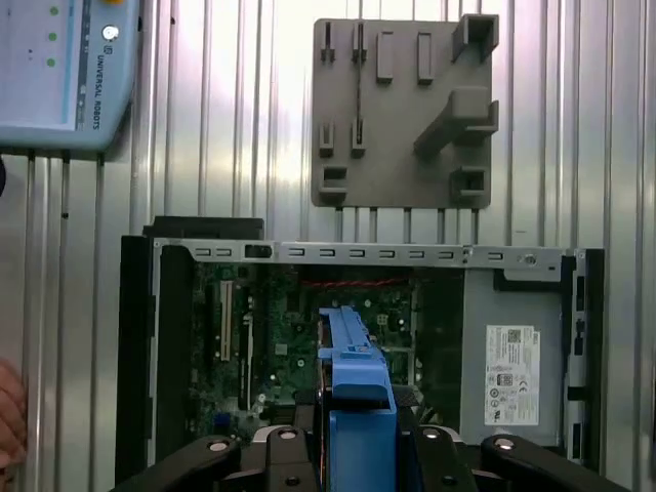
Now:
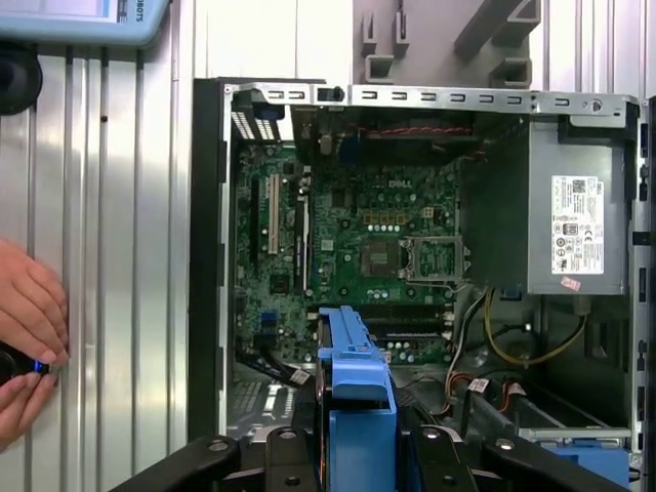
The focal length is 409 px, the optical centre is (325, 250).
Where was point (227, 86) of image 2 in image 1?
[156, 240]
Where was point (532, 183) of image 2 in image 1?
[466, 333]
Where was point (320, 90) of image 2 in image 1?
[247, 247]
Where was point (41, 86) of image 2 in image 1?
[4, 182]
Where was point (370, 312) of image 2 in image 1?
hidden
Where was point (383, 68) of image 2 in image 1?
[339, 172]
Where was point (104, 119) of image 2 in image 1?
[64, 215]
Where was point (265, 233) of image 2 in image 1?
[218, 339]
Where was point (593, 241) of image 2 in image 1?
[529, 392]
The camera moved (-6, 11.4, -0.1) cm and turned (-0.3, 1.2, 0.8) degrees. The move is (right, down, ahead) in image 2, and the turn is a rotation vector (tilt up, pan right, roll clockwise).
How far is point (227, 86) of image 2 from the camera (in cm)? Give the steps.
In image 1: (156, 240)
Lens distortion: small
With the camera's turn undone = (156, 240) rotated by (0.3, -1.2, -0.8) degrees = (146, 240)
Disparity in y = 240 − 86 = 154 px
Pixels from centre = 240 − 250 = -10 px
Depth = (focal length × move down − pixels from centre × move ahead) ÷ disparity = (409 × 11.4 − (-10) × (-0.1)) ÷ 154 = (4662.6 − 1) ÷ 154 = 4661.6 ÷ 154 = 30.3 cm
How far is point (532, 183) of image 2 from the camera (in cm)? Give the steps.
In image 1: (466, 333)
Lens distortion: small
With the camera's turn undone = (466, 333) rotated by (0.3, -1.2, -0.8) degrees = (457, 328)
Disparity in y = 328 − 183 = 145 px
Pixels from centre = 328 − 250 = 78 px
Depth = (focal length × move down − pixels from centre × move ahead) ÷ disparity = (409 × 11.4 − 78 × (-0.1)) ÷ 145 = (4662.6 − (-7.8)) ÷ 145 = 4670.4 ÷ 145 = 32.2 cm
